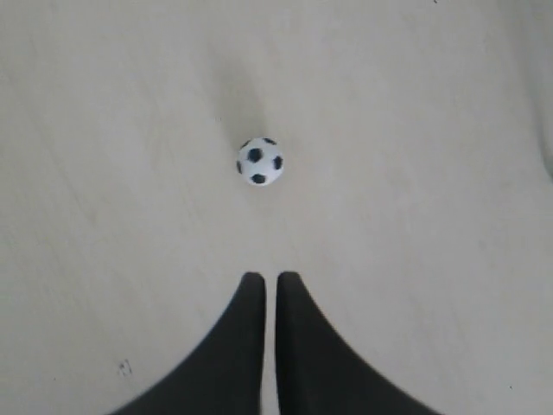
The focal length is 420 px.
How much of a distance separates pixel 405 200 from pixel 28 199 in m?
0.285

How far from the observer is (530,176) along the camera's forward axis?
0.365 metres

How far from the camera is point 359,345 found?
349 millimetres

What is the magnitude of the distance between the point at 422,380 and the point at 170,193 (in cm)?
25.8

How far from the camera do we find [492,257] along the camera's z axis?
363mm

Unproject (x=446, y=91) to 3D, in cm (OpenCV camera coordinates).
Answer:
(13.9, -8.0, 34.9)

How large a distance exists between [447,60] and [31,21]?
313 mm

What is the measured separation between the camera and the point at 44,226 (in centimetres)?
30.9

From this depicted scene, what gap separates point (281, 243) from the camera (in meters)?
0.335

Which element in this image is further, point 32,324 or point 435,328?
point 435,328

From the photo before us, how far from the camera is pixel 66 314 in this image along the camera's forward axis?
1.029ft

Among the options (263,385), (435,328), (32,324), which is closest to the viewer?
(263,385)

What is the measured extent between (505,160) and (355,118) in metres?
0.135

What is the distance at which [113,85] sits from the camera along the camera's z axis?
31.1 centimetres

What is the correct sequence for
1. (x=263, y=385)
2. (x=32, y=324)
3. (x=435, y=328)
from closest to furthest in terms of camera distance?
(x=263, y=385), (x=32, y=324), (x=435, y=328)

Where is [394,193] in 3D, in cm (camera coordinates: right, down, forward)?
(9.7, 0.3, 34.7)

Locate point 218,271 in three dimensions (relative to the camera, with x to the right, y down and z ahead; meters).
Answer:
(-0.044, 0.064, 0.329)

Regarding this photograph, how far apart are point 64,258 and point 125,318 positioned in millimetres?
62

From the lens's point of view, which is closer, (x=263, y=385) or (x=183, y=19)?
(x=263, y=385)

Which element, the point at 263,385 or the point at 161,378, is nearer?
the point at 263,385

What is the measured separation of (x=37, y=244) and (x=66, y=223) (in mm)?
24

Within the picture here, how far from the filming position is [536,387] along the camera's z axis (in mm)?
376

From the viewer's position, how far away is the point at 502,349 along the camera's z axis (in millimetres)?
369
